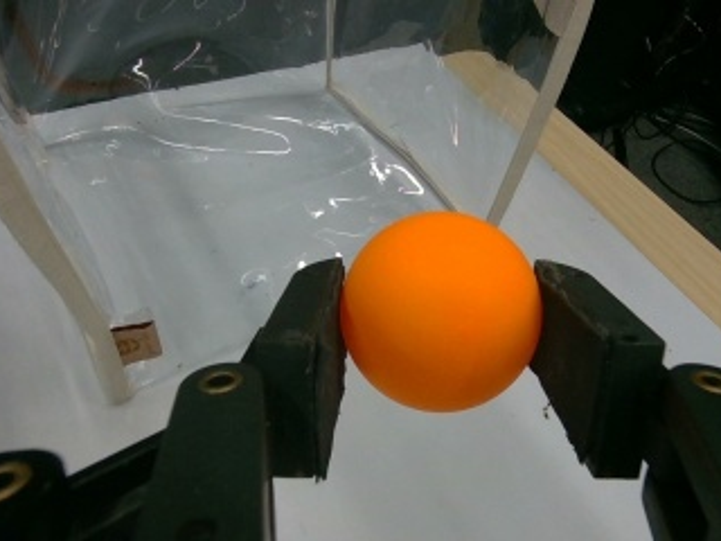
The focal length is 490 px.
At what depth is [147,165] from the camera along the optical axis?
350mm

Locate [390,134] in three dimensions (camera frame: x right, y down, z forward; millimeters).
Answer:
(25, -110, 393)

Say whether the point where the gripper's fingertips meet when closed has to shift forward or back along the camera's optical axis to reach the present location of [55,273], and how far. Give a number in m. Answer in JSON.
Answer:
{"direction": "forward", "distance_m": 0.059}

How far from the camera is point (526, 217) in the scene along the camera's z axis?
14.27 inches

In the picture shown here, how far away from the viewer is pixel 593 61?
1400 millimetres

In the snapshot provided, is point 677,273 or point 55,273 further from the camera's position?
point 677,273

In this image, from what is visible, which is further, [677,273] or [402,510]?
[677,273]

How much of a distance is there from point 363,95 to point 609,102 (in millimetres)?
1319

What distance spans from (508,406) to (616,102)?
1497 millimetres

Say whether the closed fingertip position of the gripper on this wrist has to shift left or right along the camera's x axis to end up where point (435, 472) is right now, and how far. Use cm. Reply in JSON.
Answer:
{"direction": "right", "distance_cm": 2.1}

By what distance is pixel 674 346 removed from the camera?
1.007ft

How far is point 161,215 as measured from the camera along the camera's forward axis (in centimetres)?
32.7

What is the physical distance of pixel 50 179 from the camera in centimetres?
33.0

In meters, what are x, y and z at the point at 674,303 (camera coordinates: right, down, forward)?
(0.222, 0.023, 0.328)

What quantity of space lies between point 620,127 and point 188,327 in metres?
1.629

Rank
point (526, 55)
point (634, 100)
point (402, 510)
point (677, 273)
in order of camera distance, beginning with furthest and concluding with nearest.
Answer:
point (634, 100), point (677, 273), point (526, 55), point (402, 510)

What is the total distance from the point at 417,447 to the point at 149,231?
21.1 centimetres

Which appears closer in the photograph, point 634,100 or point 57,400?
point 57,400

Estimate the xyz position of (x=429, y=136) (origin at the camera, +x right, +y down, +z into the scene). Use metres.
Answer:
(0.056, -0.109, 0.395)

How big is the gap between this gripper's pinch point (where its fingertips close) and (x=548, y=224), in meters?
0.282

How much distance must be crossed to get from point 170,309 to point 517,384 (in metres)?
0.205

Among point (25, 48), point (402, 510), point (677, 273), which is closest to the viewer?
point (402, 510)

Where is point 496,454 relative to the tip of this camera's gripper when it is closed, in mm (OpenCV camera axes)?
(55, 92, 144)

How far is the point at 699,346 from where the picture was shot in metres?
0.309

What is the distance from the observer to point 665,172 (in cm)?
141.6

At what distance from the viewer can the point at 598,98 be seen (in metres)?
1.436

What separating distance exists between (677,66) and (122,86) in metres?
1.768
